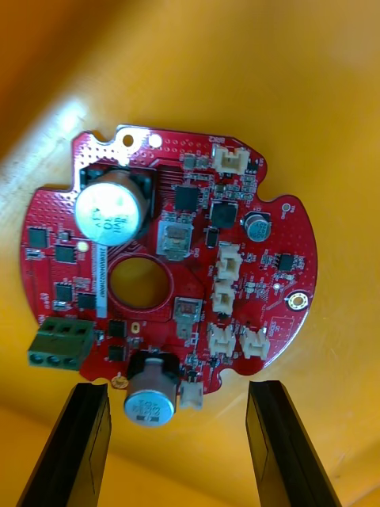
Let's figure out how wide the round red circuit board at column 199, row 261 is. 0.091 m
What depth does the camera see the round red circuit board at column 199, row 261 at? 0.091 m
